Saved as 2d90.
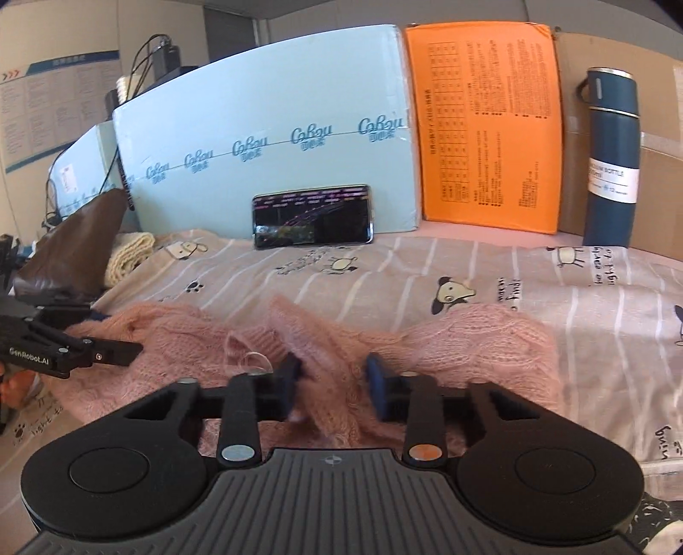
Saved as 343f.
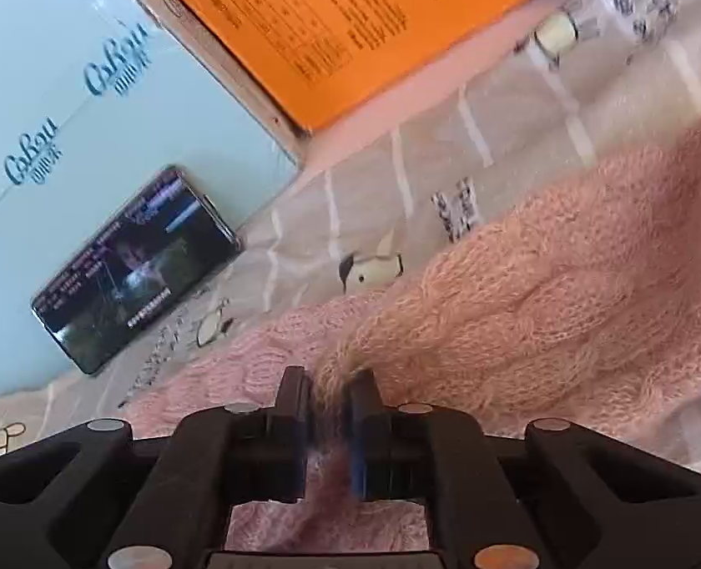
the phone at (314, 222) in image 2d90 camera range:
15.6 inches.
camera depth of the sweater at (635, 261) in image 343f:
5.5 inches.
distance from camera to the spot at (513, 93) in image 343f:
11.0 inches.
